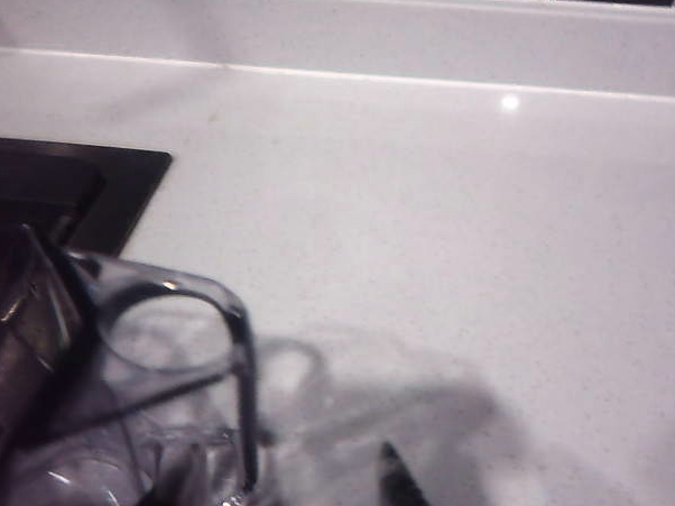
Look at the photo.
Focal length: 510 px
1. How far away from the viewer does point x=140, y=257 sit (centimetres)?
24 centimetres
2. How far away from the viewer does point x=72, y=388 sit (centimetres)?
18 centimetres
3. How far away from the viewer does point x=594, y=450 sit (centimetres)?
18 centimetres
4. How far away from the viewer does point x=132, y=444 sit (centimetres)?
17 centimetres
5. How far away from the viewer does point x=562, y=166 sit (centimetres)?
29 centimetres
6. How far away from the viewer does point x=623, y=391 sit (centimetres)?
19 centimetres
